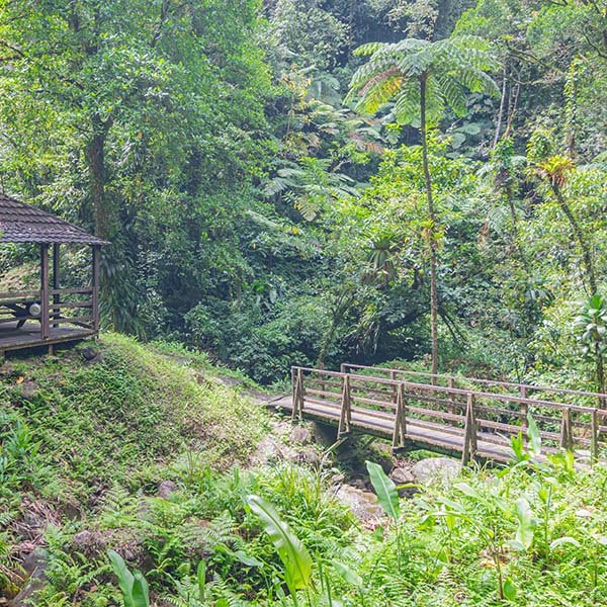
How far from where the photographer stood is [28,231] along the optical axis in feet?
27.8

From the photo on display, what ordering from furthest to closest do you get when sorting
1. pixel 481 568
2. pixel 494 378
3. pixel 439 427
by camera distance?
pixel 494 378, pixel 439 427, pixel 481 568

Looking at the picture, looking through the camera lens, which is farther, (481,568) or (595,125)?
(595,125)

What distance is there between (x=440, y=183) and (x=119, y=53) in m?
8.19

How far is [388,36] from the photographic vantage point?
1091 inches

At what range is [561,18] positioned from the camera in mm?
16047

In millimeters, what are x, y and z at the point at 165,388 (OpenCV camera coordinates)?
(-2811, 1740, 9758)

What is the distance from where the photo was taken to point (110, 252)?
13406 millimetres

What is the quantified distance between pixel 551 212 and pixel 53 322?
407 inches

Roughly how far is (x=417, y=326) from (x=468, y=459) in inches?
338

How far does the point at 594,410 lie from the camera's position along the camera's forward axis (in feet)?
20.0

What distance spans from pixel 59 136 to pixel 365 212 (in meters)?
8.60

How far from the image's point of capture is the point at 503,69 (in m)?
19.7

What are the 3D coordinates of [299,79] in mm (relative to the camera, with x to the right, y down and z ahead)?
(-156, -9867, 21109)

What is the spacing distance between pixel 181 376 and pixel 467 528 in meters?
8.23

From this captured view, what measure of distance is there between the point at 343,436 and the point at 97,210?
29.1ft

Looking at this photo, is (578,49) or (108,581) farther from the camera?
(578,49)

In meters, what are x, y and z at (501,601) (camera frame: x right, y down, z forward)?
(1.03, 1.55, 2.50)

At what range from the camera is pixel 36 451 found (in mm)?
6668

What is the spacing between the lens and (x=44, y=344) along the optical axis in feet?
28.8

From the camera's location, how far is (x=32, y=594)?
13.5 ft

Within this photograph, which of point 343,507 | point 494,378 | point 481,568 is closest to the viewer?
point 481,568

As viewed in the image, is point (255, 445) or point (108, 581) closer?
point (108, 581)
